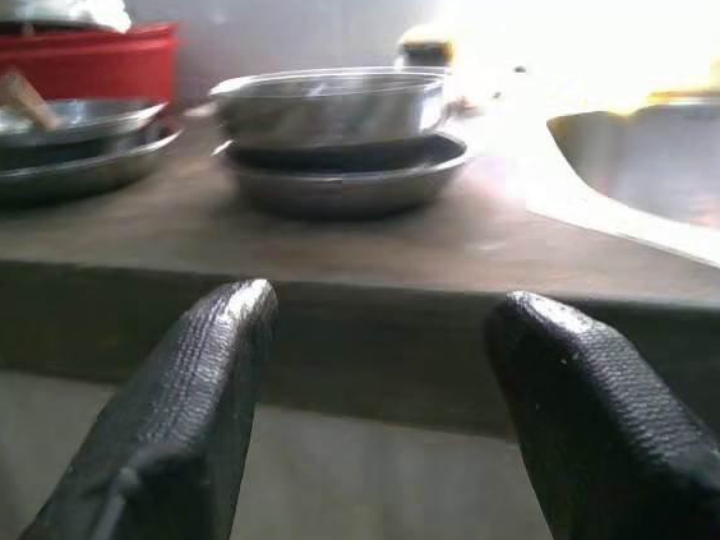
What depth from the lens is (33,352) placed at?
29.1cm

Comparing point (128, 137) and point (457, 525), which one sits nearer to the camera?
point (457, 525)

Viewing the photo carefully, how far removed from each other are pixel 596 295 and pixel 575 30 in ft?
1.951

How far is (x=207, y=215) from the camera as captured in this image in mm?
314

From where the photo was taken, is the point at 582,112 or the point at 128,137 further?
the point at 582,112

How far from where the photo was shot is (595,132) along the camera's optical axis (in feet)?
2.063

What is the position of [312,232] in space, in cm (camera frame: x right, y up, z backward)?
(-2.5, 2.0, -27.6)

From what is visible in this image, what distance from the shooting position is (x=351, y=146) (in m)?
0.271

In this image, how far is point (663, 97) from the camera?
0.647m

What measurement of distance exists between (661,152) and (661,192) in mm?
50

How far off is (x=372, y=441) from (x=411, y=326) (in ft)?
0.322

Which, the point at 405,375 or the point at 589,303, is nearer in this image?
the point at 589,303

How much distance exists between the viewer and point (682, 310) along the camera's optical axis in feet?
0.647

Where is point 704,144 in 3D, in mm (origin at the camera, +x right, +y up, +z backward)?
(417, 152, -637)

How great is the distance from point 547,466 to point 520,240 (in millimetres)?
192

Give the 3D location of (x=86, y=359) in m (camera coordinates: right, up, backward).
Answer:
(-0.150, -0.049, -0.282)

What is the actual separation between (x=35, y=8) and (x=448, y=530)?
65.1 cm

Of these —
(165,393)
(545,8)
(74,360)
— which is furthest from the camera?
(545,8)

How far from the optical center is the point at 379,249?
25.4cm

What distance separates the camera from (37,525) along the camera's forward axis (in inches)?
2.10

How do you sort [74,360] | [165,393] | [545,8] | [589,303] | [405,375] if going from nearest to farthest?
[165,393] → [589,303] → [405,375] → [74,360] → [545,8]

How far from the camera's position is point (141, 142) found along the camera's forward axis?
0.382m

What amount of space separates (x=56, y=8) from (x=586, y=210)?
0.598m
